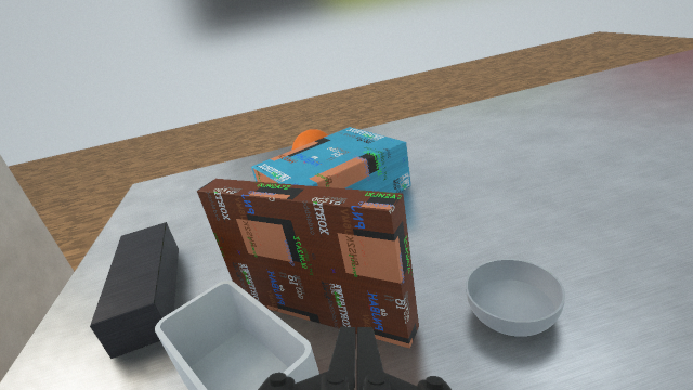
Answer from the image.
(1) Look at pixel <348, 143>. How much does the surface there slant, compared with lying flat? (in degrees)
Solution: 0
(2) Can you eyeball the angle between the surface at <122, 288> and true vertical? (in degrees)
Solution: 90
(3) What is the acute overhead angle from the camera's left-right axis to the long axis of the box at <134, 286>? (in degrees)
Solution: 70
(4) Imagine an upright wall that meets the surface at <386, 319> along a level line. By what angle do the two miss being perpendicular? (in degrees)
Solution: 90
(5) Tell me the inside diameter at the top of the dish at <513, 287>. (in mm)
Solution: 66
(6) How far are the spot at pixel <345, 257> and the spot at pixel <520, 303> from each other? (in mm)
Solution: 144
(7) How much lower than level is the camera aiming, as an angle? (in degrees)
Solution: 27
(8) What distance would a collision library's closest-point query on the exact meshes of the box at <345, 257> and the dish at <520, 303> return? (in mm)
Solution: 39
